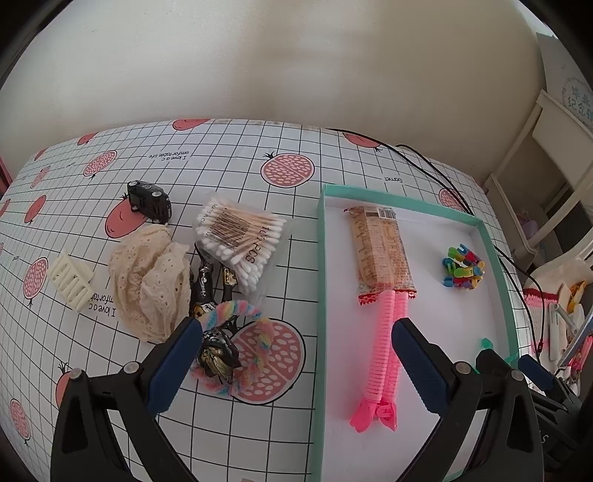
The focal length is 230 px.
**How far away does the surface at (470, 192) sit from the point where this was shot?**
about 12.1 in

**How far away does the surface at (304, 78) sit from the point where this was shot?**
about 12.1 in

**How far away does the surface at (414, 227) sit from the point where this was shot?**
about 9.2 in

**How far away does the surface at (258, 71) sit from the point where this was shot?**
about 11.7 in

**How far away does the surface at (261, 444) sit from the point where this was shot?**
about 4.7 in

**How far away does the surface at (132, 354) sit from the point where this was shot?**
about 5.4 in

